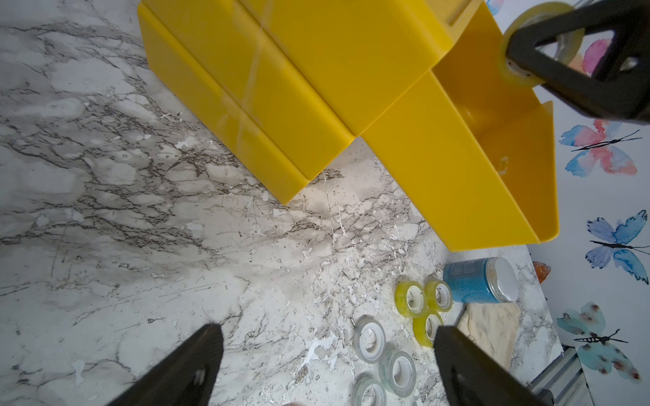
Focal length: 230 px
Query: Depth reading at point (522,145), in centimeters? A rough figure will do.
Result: About 21 centimeters.
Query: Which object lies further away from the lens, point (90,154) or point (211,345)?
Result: Point (90,154).
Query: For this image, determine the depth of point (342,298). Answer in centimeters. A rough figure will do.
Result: About 29 centimeters.
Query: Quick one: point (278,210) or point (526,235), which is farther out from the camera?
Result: Point (278,210).
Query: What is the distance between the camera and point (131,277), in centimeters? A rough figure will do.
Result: About 20 centimeters.
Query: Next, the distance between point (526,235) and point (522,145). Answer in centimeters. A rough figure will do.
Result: About 12 centimeters.
